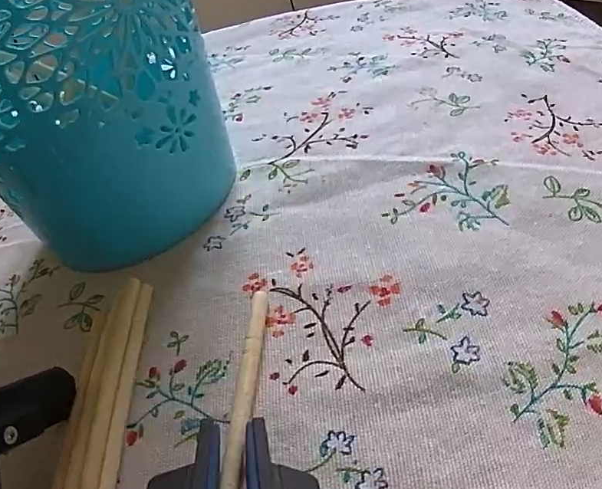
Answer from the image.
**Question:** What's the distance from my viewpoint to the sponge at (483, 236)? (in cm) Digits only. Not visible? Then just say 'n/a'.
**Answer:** n/a

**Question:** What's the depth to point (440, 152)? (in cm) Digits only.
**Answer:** 19.9

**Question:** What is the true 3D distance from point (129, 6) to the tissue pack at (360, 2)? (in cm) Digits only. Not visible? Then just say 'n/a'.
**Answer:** n/a

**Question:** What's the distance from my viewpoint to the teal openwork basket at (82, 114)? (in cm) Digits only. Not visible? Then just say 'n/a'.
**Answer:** 13.9

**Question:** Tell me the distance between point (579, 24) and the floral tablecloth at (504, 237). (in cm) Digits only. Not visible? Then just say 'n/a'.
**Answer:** 24.7

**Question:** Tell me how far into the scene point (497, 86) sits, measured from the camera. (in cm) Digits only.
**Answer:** 23.1

